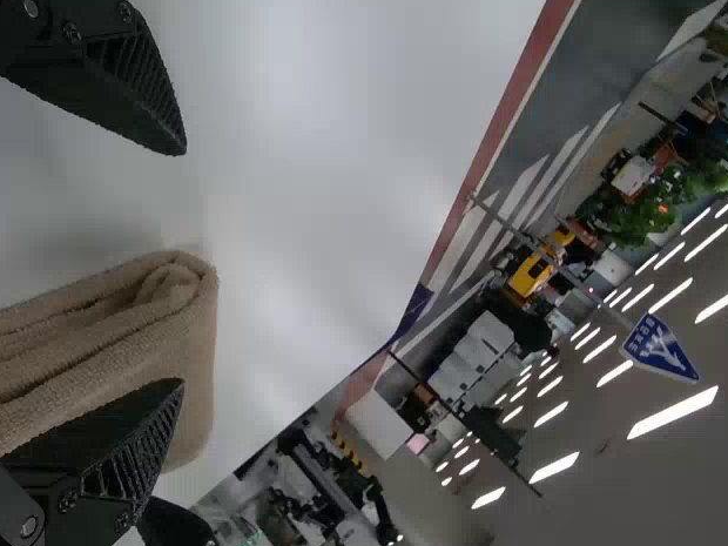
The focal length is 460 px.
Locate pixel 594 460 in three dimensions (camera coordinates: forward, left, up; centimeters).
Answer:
(538.5, -270.9, -220.7)

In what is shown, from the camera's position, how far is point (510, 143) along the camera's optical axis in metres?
3.517

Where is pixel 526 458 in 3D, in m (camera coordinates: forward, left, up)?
(7.051, -2.491, -2.843)

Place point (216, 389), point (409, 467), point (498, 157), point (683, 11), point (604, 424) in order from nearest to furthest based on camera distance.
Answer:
1. point (216, 389)
2. point (498, 157)
3. point (683, 11)
4. point (604, 424)
5. point (409, 467)

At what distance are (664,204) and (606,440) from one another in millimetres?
5261

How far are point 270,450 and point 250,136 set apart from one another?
333.0cm

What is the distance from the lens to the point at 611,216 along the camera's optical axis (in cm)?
883.2

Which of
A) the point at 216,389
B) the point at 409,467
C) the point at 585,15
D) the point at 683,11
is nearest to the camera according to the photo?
the point at 216,389

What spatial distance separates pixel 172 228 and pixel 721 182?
9652 millimetres

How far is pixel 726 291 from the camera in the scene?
18.307 feet

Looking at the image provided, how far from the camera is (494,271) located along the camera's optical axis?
756.8 centimetres

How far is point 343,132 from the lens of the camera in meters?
0.323

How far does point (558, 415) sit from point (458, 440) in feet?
8.896

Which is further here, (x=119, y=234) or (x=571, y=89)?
(x=571, y=89)

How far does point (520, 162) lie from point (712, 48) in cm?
511.0

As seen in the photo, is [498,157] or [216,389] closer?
[216,389]

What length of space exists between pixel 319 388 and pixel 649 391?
19.900 feet

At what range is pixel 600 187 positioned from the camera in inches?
342.91

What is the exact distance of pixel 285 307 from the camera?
46.6cm

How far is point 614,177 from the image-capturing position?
309.49 inches

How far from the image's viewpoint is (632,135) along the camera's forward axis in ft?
24.112

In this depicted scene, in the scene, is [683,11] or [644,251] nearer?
[683,11]

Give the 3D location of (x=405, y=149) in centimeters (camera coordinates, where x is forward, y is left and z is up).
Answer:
(40.9, -3.7, 11.0)
